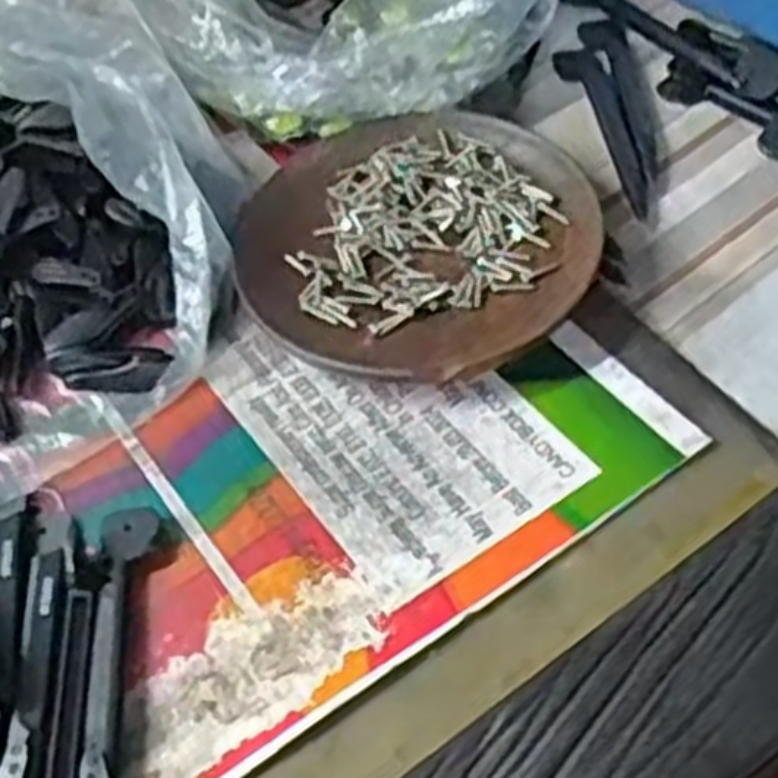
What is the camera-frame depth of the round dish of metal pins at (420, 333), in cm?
37.3
